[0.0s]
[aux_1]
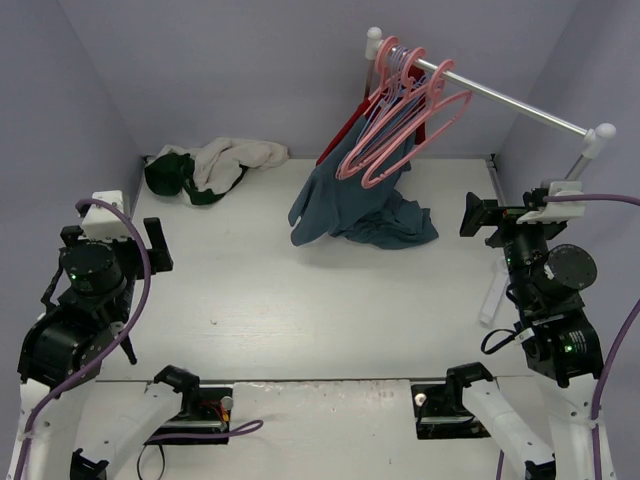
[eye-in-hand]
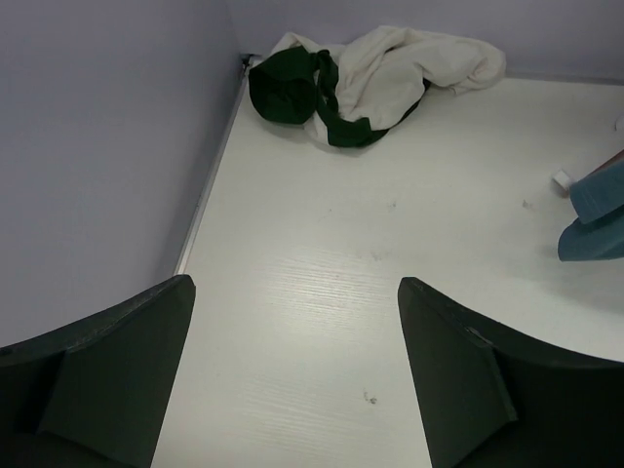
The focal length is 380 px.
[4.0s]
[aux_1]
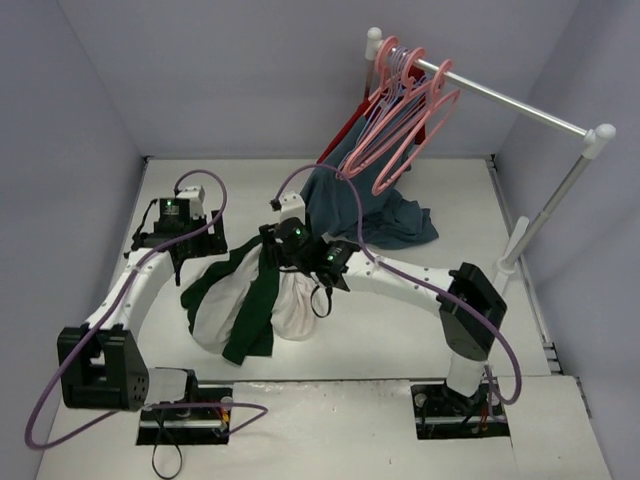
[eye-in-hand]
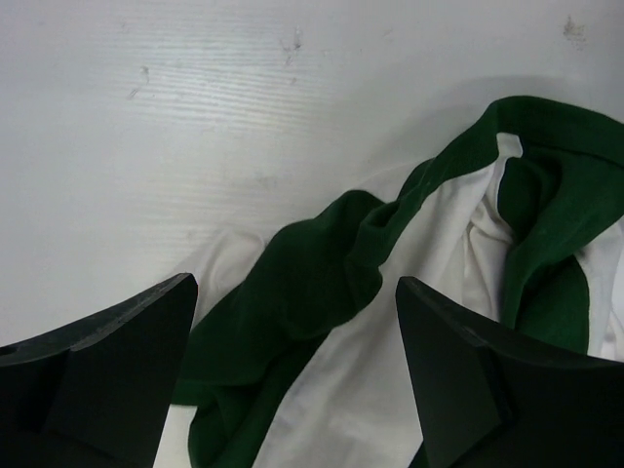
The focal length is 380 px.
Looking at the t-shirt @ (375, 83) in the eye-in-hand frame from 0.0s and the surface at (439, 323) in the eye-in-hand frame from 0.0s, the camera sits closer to the surface at (439, 323) in the eye-in-hand frame from 0.0s.
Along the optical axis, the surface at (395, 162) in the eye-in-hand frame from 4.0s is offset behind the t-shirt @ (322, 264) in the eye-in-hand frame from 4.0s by 41 mm.
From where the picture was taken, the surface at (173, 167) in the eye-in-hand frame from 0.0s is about 560 mm away.
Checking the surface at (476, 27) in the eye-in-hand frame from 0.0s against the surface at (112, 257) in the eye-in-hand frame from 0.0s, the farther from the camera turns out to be the surface at (476, 27) in the eye-in-hand frame from 0.0s.
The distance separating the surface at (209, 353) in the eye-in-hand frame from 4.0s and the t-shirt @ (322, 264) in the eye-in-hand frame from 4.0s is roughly 87 mm.
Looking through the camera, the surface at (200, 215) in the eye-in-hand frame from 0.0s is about 597 mm away.
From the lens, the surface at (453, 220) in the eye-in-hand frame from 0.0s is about 549 mm away.
